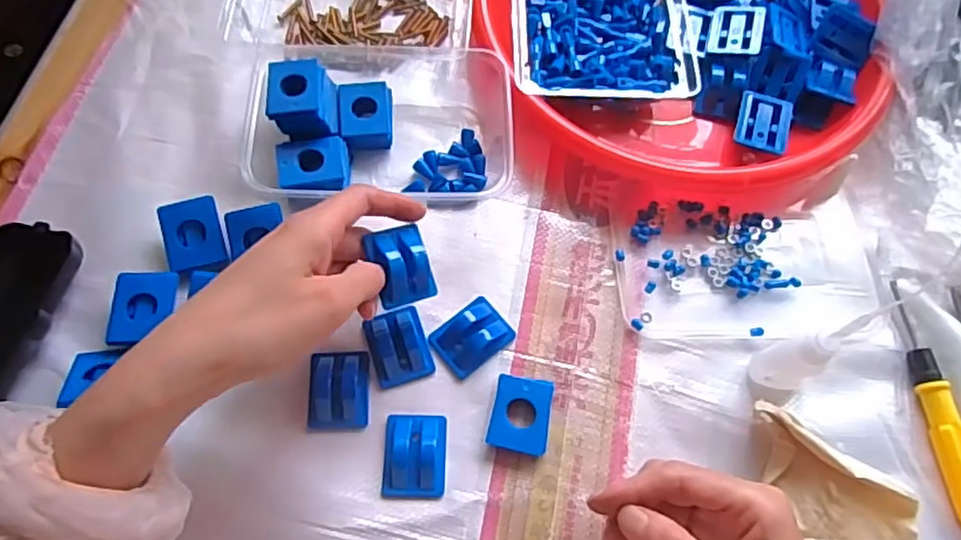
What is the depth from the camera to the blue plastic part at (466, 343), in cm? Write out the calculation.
Opposite edges: (442, 361), (501, 315)
Real size across the view ≈ 4.5 cm
Size in the image = √((501 - 442)² + (361 - 315)²) = 75 px
Focal length ≈ 650 px
Distance from the camera = focal length · real size / size in the image = 650 · 4.5 / 75 = 39.0 cm
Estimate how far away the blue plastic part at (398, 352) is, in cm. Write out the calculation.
Opposite edges: (387, 311), (409, 382)
Real size across the view ≈ 4.4 cm
Size in the image = √((409 - 387)² + (382 - 311)²) = 74 px
Distance from the camera = focal length · real size / size in the image = 650 · 4.4 / 74 = 38.6 cm
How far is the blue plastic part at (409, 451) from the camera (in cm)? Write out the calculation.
Opposite edges: (413, 414), (413, 499)
Real size across the view ≈ 4.7 cm
Size in the image = 499 - 414 = 85 px
Distance from the camera = focal length · real size / size in the image = 650 · 4.7 / 85 = 35.9 cm
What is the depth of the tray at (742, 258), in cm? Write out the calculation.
Opposite edges: (616, 285), (870, 269)
Real size across the view ≈ 16.2 cm
Size in the image = √((870 - 616)² + (285 - 269)²) = 255 px
Distance from the camera = focal length · real size / size in the image = 650 · 16.2 / 255 = 41.3 cm
